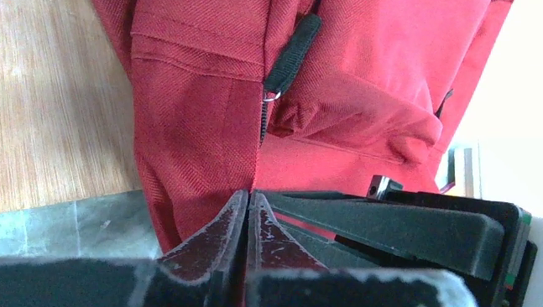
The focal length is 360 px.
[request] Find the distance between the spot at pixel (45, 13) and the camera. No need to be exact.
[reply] 16 centimeters.
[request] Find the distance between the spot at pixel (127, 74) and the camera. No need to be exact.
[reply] 19 centimeters.
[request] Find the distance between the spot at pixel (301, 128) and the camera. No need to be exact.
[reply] 20 centimeters.
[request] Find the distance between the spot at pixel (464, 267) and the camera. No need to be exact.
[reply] 12 centimeters.
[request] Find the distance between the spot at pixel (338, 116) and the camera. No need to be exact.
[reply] 21 centimeters.
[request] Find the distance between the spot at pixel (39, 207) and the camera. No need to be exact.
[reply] 17 centimeters.
